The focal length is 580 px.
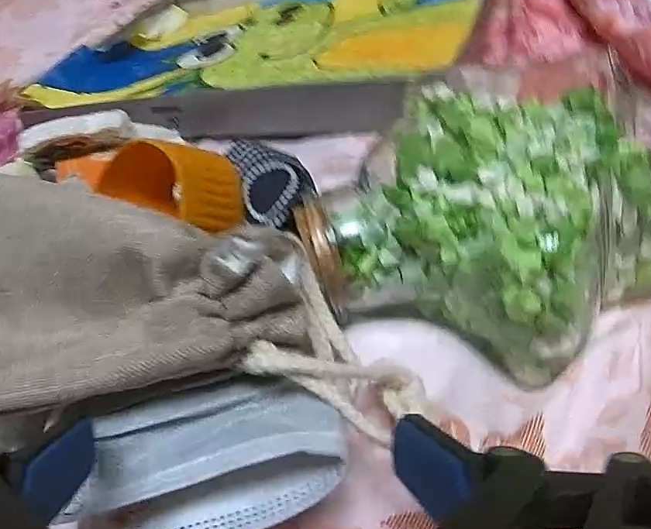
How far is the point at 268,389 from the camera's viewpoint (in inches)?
6.93

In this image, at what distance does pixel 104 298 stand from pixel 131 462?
5.4cm

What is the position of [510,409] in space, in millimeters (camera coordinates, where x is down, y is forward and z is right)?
(49, 188, 65)

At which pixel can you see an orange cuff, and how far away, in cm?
(173, 183), 21.9 cm

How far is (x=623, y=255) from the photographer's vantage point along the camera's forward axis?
0.19m

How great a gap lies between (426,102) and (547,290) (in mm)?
113

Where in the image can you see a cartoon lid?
(274, 36)

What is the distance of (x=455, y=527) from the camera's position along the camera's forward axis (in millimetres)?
71

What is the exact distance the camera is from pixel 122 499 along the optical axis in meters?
0.14

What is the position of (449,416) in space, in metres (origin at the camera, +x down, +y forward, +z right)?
(0.052, 0.191, 0.044)

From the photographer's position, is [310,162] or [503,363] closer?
[503,363]

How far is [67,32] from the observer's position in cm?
57.7

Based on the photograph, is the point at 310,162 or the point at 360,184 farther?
the point at 310,162

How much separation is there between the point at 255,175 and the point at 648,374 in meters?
0.17

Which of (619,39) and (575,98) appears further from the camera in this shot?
(619,39)

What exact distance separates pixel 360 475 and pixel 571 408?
7.6cm

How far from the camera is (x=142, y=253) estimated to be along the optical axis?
17.3cm

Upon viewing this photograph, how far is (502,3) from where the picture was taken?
39.0 cm

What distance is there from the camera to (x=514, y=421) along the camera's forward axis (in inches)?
7.23
